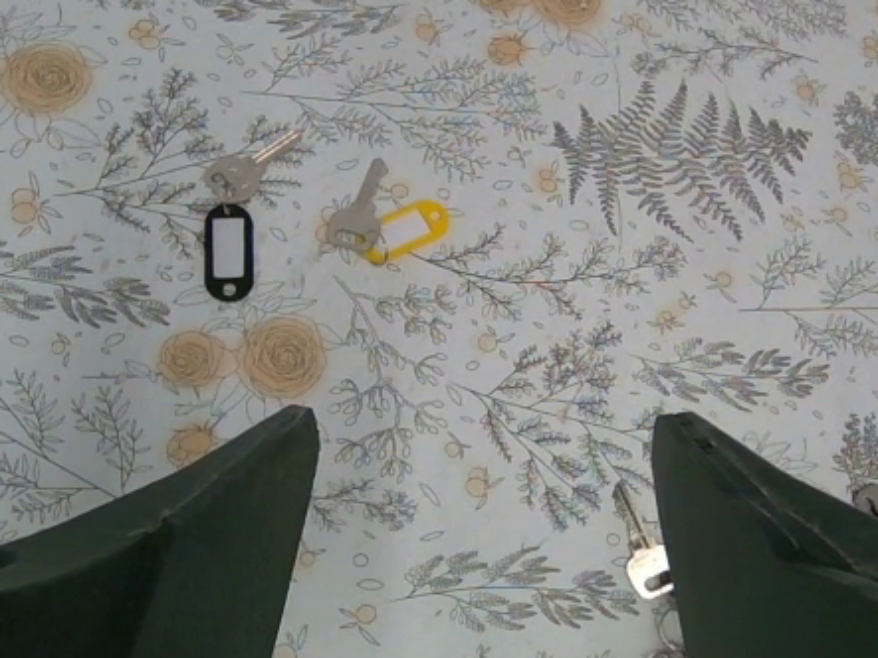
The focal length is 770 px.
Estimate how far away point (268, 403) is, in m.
0.347
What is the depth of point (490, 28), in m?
0.426
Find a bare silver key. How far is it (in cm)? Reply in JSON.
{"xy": [357, 224], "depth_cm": 37.7}
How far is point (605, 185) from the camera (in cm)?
41.2
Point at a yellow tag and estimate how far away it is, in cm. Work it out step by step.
Position in the image: (419, 224)
Edge pixels: (379, 241), (447, 213)
Size in the image = √((447 − 379)² + (241 − 213)²) = 74 px
Real size ≈ 3.7 cm
Depth = focal length × real size ÷ size in the image = 770 × 3.7 ÷ 74 = 38.5 cm
